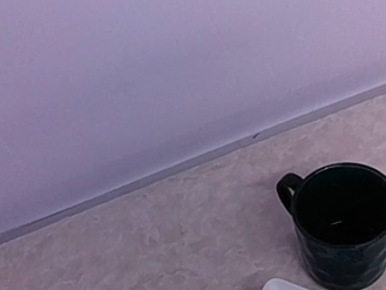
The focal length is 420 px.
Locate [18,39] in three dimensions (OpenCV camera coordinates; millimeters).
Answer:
(-192, -117, 420)

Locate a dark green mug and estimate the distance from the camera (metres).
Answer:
(347, 223), 0.370 metres

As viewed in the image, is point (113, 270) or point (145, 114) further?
point (145, 114)

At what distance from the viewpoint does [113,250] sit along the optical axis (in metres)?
0.464

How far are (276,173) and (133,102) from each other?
7.52 inches

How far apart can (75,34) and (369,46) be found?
37.8cm

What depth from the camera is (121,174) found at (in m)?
0.562

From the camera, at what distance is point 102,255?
0.464 metres

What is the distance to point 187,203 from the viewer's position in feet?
1.587

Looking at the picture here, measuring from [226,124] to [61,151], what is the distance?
220 mm

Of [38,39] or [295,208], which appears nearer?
[295,208]

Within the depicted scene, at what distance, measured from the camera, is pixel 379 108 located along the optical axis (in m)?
0.505

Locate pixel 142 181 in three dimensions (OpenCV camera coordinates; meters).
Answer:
(-0.069, 0.049, 0.559)

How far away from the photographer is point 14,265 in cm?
49.4

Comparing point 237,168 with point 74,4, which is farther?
point 237,168

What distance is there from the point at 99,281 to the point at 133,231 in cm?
7.1

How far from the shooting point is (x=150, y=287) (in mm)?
411

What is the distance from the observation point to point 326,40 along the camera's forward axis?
0.505 metres
